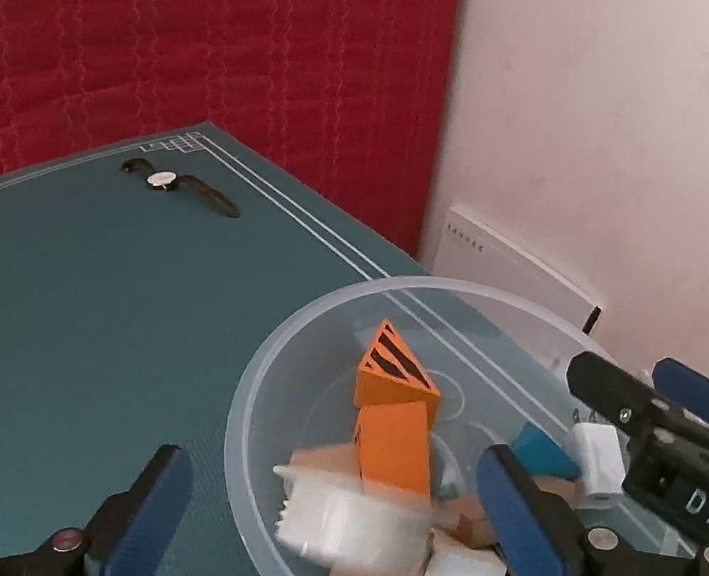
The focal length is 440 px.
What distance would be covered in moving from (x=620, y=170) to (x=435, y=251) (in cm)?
48.9

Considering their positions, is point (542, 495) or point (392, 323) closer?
point (542, 495)

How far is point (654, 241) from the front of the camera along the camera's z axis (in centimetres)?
59.5

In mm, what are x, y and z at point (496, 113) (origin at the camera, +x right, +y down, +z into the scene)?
(277, -344, 781)

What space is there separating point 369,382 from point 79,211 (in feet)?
1.063

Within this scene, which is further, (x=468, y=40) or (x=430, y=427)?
(x=468, y=40)

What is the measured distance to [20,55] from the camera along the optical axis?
359 mm

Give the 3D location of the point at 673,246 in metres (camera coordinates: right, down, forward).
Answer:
(0.510, -0.080, 0.567)

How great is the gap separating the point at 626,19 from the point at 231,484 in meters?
0.785

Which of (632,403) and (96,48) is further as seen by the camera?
(96,48)

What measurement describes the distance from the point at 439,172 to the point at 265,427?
867 millimetres

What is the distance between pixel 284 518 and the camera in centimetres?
14.3

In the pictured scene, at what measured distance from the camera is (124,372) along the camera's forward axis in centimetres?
21.8

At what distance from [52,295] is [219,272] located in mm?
126

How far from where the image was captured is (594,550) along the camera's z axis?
2.44 inches

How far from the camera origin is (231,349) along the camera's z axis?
9.62 inches

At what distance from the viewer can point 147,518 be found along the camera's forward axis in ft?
0.246

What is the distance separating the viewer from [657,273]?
0.602 meters

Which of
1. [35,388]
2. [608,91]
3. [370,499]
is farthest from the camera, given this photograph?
[608,91]

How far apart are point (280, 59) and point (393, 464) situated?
0.602m

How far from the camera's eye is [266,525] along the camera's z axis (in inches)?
5.34

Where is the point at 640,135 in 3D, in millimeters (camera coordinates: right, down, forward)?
(453, -254, 563)

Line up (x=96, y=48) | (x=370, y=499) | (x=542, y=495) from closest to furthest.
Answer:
(x=542, y=495) → (x=370, y=499) → (x=96, y=48)
